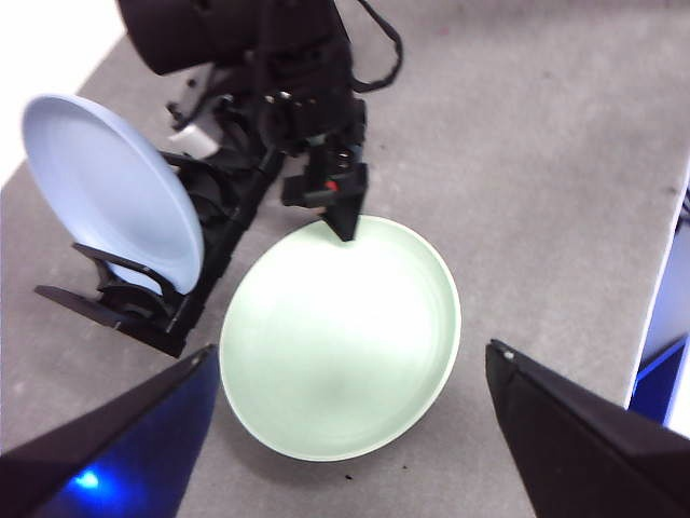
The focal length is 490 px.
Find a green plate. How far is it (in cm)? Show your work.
Pixel: (341, 337)
Opposite edges: (248, 430), (430, 247)
Apparent size = sqrt((430 - 248)^2 + (430 - 247)^2) = 258 px
Physical size ≈ 19.9 cm
Depth = focal length * physical size / apparent size = 490 * 19.9 / 258 = 37.8 cm
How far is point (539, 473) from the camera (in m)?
0.10
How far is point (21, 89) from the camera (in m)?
0.66
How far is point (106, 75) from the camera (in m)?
0.71
